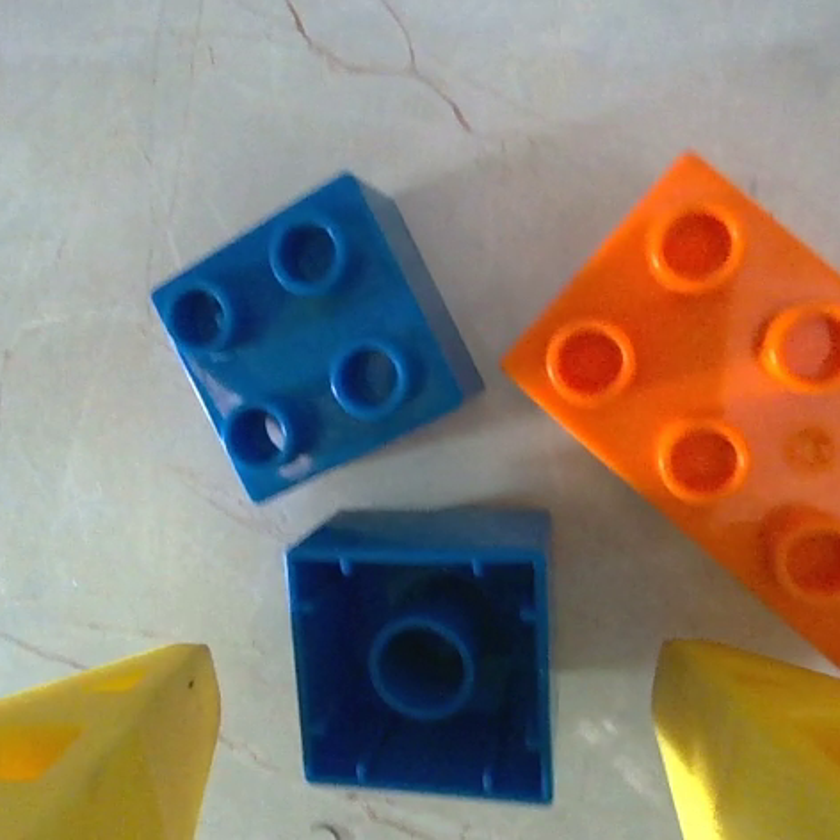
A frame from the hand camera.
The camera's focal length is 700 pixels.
**Question:** If you stuck a marker halfway between the stud-up blue lego at (x=315, y=333) and the orange eight-stud lego at (x=778, y=440), which side of the marker would the orange eight-stud lego at (x=778, y=440) be on, right or left?
A: right
B: left
**Answer:** A

**Question:** If you stuck a marker halfway between the overturned blue lego at (x=426, y=654) and the orange eight-stud lego at (x=778, y=440), which side of the marker would the orange eight-stud lego at (x=778, y=440) be on, right or left?
A: right
B: left
**Answer:** A

